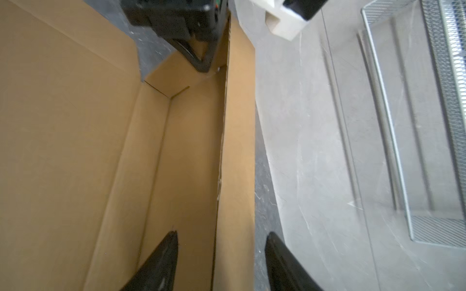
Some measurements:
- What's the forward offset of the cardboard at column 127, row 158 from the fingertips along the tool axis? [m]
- 0.117 m
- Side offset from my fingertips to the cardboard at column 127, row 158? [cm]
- left by 12.6 cm
